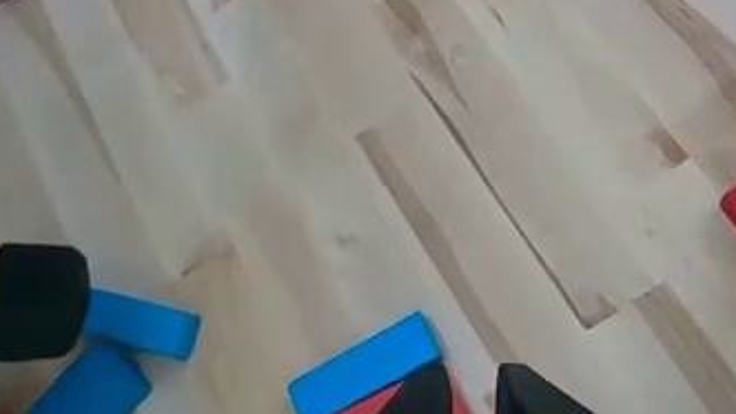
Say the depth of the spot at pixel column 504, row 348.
I'd say 33.6 centimetres.
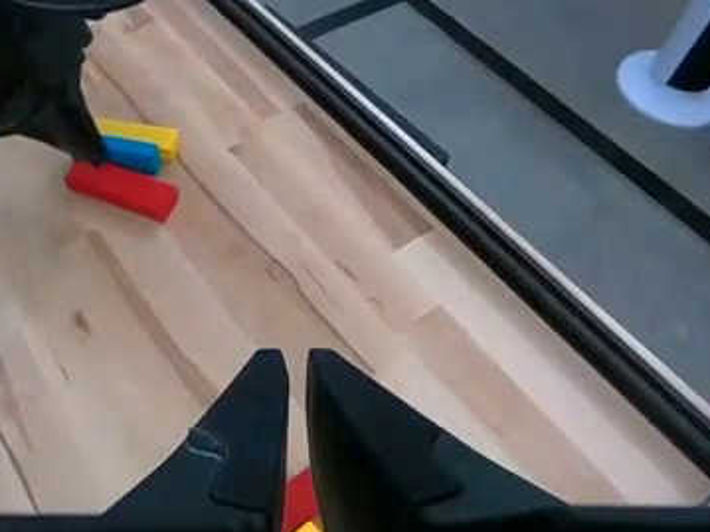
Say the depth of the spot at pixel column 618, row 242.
I'd say 166.1 centimetres.
